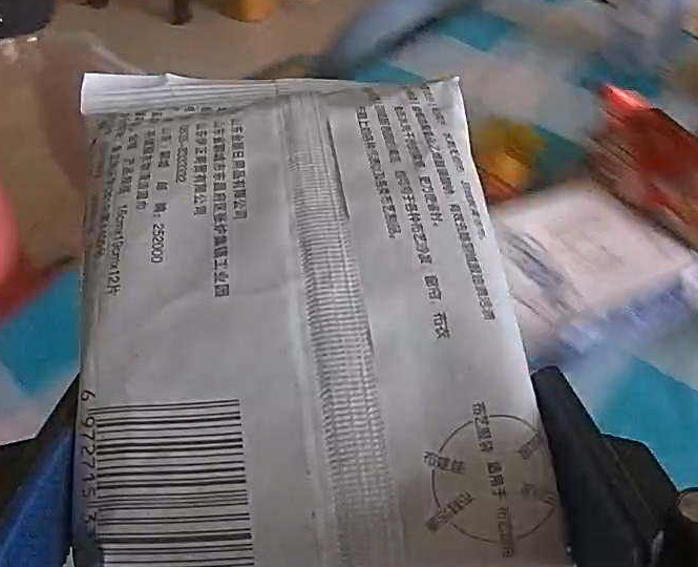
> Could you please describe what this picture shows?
A pale packet with Chinese text and a barcode is held between dark gripper fingers, with a blurry, colourful, cluttered background behind it.
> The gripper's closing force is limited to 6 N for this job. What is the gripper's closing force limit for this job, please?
The closing force limit is 6 N.
> Need depth of point [362, 181] from the camera.
12.3 cm.
> Quick one: depth of point [58, 298]?
26.1 cm.
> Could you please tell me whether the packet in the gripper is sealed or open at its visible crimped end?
It looks sealed.
